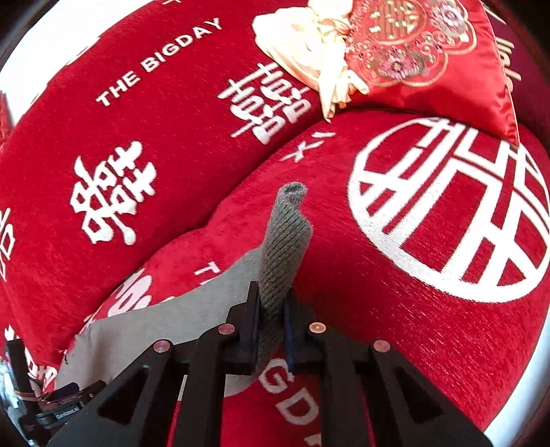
(1) What's the depth to the large white circle emblem at pixel (447, 213)?
Solution: Close to 13.3 centimetres.
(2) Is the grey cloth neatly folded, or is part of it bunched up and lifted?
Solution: partly bunched and lifted
(3) I need to know which is nearer the camera, pixel (309, 95) or pixel (407, 88).
Solution: Pixel (407, 88) is nearer the lens.
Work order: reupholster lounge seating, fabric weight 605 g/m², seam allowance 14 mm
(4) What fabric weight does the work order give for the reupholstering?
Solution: The work order gives a fabric weight of 605 g/m².
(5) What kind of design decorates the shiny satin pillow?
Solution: embroidered flowers
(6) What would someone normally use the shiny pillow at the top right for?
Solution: resting or leaning against
